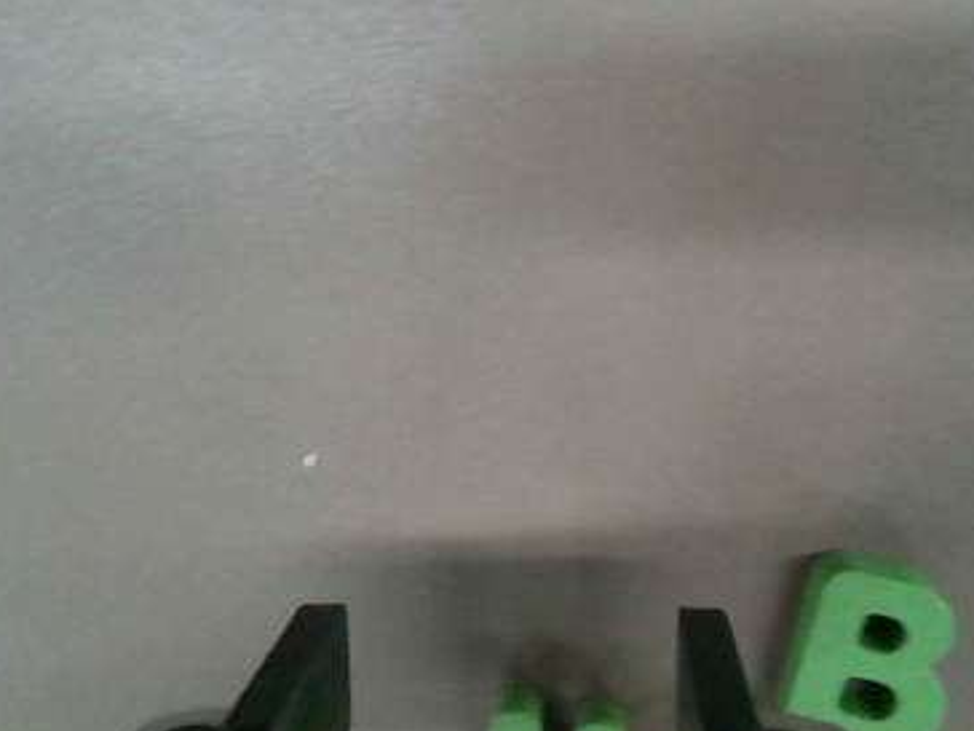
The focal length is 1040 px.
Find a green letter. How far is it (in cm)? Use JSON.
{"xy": [876, 627], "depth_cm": 17.2}
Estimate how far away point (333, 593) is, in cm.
18.1
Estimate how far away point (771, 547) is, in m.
0.173
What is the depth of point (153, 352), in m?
0.175
